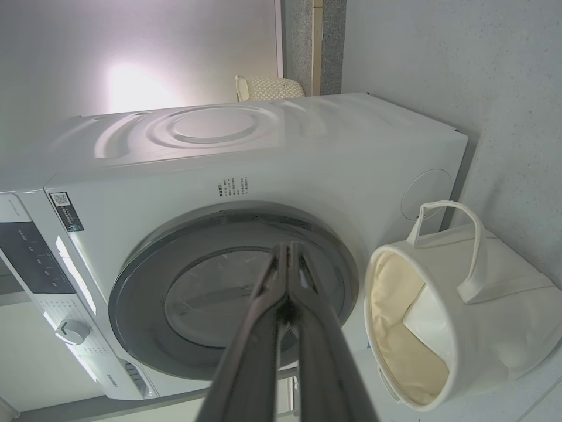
the point at (425, 405) depth value: 42 cm
the point at (545, 221) distance from lens: 42 cm
sensor-to-point at (168, 143) distance: 48 cm
